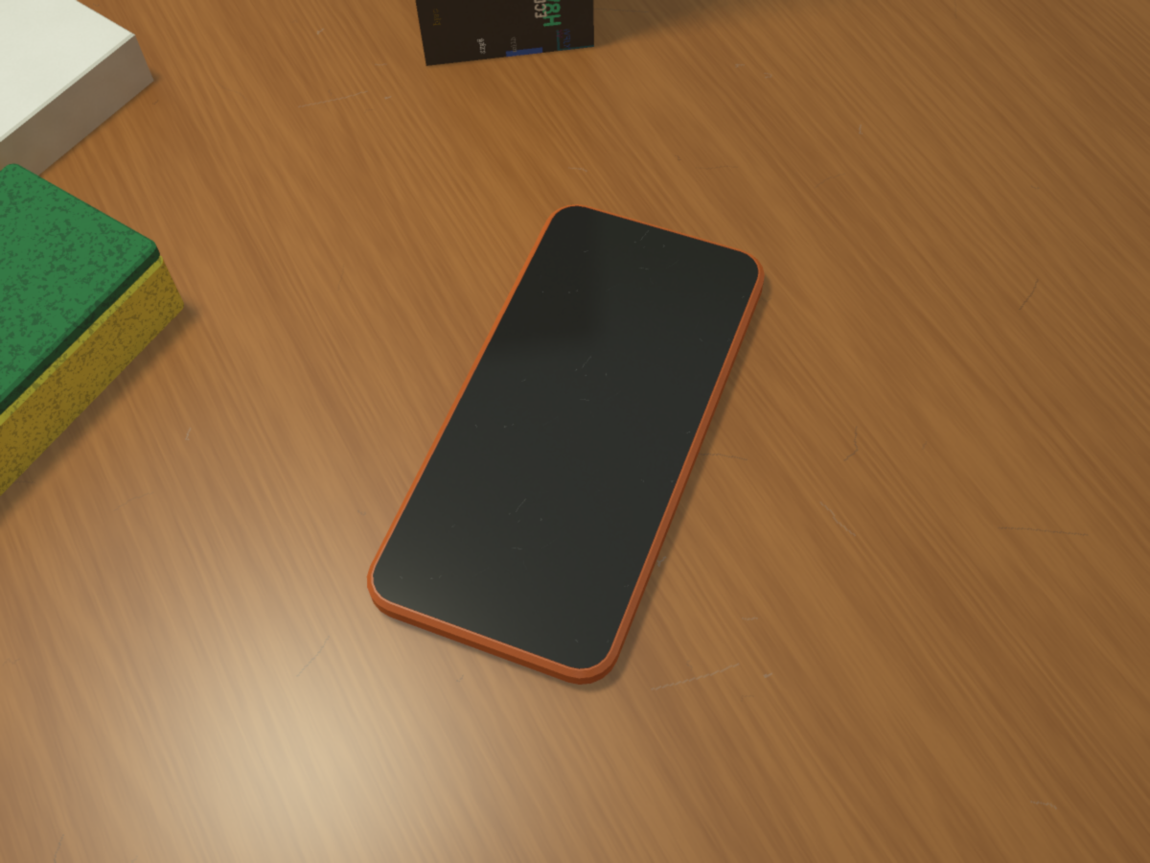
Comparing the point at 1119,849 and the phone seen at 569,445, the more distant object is the phone seen at 569,445.
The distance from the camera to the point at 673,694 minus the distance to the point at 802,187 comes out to -8.9cm.
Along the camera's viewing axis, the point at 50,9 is 46.0cm out.
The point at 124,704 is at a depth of 35.4cm.
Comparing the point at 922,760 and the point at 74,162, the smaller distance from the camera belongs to the point at 922,760.
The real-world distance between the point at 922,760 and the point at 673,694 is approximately 6.7cm.
